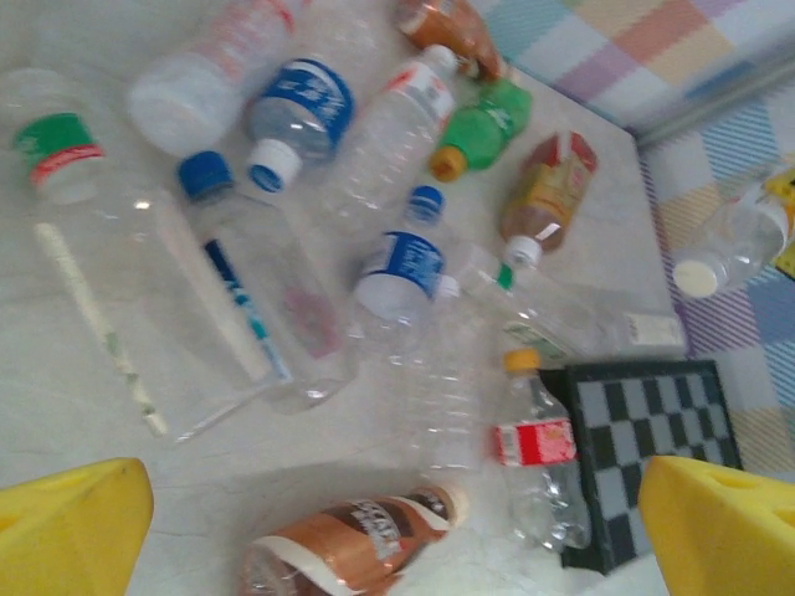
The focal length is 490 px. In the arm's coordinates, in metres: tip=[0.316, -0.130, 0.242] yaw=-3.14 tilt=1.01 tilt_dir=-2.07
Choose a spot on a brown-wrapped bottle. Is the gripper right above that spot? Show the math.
Brown-wrapped bottle: at (359, 546)
Spot straight below the gripper: (135, 492)
Gap right in the image ≈ 0.104 m
Gap up in the image ≈ -0.027 m
Image right, in the arm's axes = (cos(yaw), sin(yaw)) = (cos(-3.14), sin(-3.14)) = (-1.000, -0.002)
Image up, in the arm's axes = (-sin(yaw), cos(yaw)) = (0.002, -1.000)
Move = gap right × image right + gap up × image up = 0.104 × (-1.000, -0.002) + (-0.027) × (0.002, -1.000) = (-0.104, 0.027) m
New position = tip + move = (0.316, -0.130) + (-0.104, 0.027) = (0.212, -0.103) m
Distance to move = √((-0.104)² + 0.027²) = 0.107 m
Lined up (within 0.02 m)? 0.107 ≥ 0.02, so no
